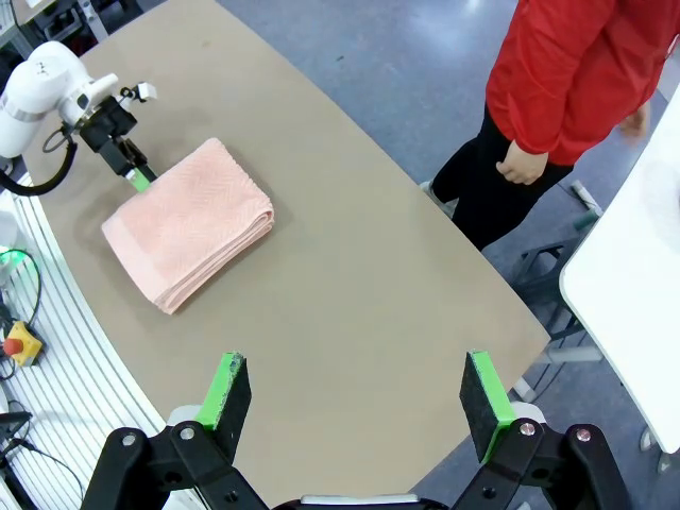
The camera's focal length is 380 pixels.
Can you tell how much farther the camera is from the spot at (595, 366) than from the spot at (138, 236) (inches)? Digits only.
38.4
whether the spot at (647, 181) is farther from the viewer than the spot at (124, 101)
Yes
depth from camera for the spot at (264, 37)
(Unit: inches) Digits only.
72.4
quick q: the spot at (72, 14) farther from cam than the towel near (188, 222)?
Yes
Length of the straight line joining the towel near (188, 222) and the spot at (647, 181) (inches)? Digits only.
41.4
